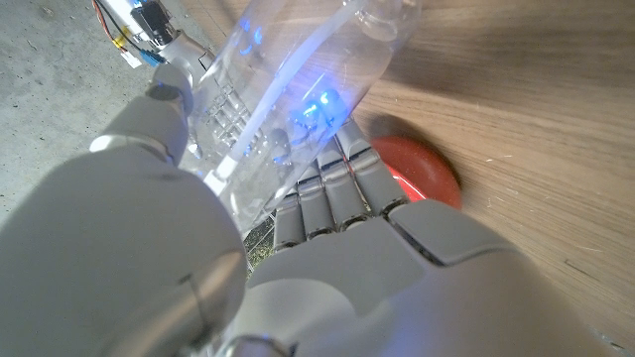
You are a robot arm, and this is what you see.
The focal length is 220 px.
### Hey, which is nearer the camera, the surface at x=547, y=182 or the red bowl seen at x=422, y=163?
surface at x=547, y=182

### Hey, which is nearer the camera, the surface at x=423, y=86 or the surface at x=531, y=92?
surface at x=531, y=92

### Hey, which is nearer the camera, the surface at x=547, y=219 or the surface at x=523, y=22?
surface at x=523, y=22

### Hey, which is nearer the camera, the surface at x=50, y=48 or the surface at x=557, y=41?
surface at x=557, y=41

